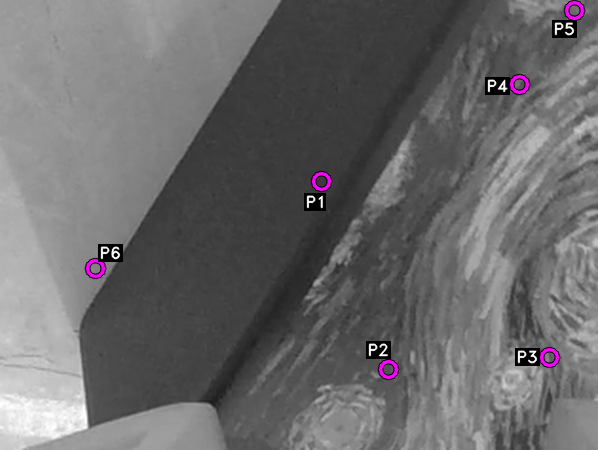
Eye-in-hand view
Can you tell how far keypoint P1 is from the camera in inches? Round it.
Around 4 inches.
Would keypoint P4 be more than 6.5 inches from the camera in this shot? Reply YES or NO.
NO
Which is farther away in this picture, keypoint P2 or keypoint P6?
That's keypoint P6.
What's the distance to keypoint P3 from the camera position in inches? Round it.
Somewhere near 4 inches.
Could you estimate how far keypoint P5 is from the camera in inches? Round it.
4 inches from the camera.
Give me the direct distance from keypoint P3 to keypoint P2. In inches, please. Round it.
That's roughly 1 inch.
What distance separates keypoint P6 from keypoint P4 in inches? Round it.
Roughly 4 inches in a straight line.
